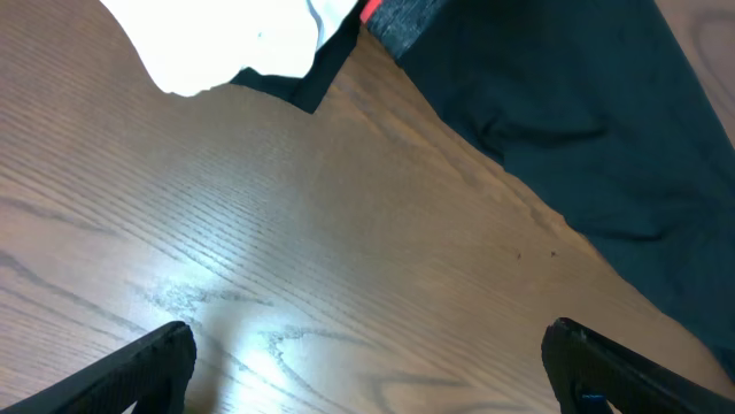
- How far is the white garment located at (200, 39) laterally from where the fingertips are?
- 0.115 m to the left
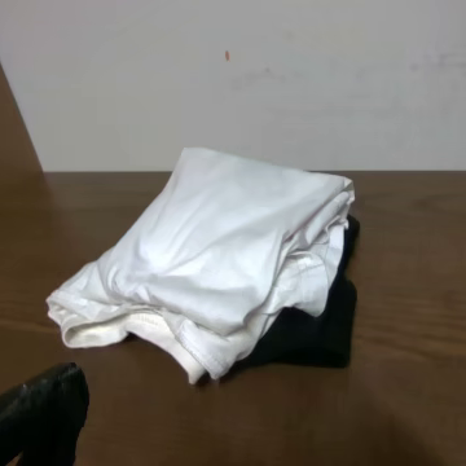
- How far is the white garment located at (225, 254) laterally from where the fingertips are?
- 0.044 m to the left
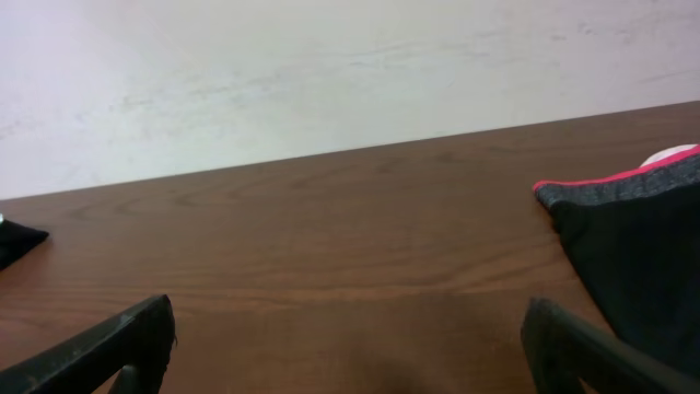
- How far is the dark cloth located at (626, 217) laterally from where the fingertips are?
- 0.266 m to the right
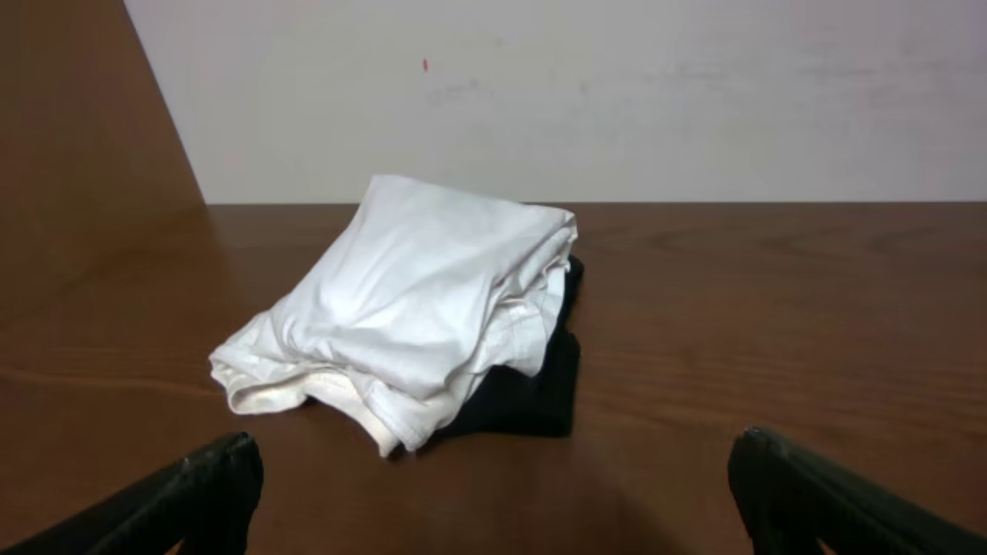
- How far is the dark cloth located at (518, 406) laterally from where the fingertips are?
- 0.012 m to the right
